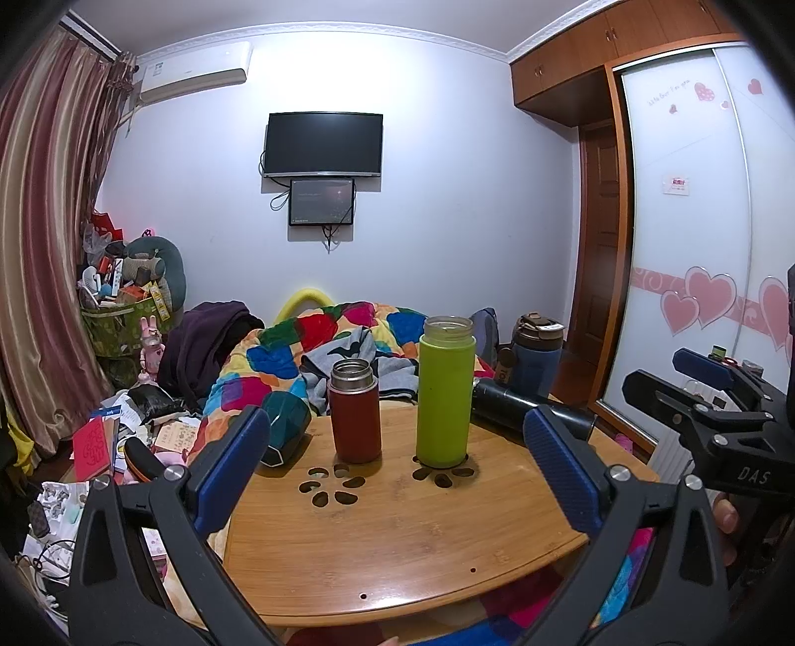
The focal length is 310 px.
Is the green cup at 443,392 too wide for the robot's fingers, which open to 130mm? Return JSON.
Answer:
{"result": false}
For the green cup at 443,392 to reach the location of the red cup at 354,412, what distances along the camera's left/right, up/down and forward/back are needed? Answer in millimetres. Count right and up and forward as positive. Return JSON.
Answer:
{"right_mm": -99, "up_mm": -27, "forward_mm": 14}
